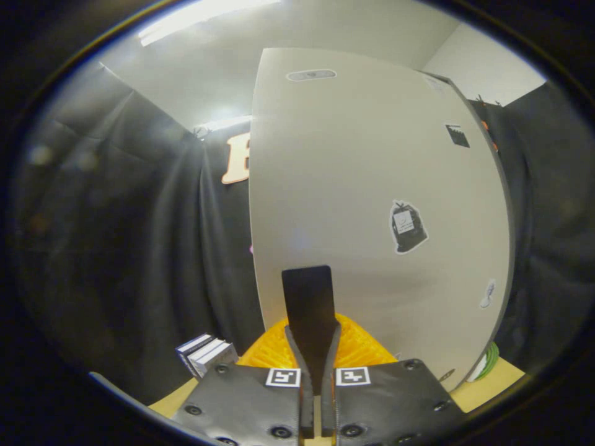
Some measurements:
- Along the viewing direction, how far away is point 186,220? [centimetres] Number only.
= 84.8
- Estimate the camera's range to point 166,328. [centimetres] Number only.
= 58.8
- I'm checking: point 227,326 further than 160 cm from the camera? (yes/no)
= no
